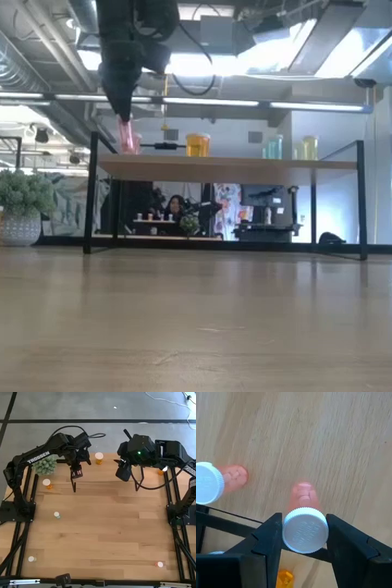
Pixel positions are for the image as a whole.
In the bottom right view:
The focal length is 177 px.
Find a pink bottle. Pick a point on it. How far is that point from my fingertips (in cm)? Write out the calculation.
Where the fingertips would meet: at (305, 522), depth ≈ 11.0 cm
Pink bottle: at (304, 509), depth ≈ 9.5 cm
Forward = object depth - fingertip depth = 9.5 - 11.0 = -1.5 cm
Right of the fingertips ≈ -0.2 cm
Down from the fingertips ≈ -0.9 cm
Distance = √(forward² + right² + down²) = √((-1.5)² + (-0.2)² + (-0.9)²) = 1.8 cm
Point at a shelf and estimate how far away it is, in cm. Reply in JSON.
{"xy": [342, 452], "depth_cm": 15.9}
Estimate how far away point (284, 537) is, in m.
0.096
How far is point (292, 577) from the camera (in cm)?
34.4
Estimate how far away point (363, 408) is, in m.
0.152
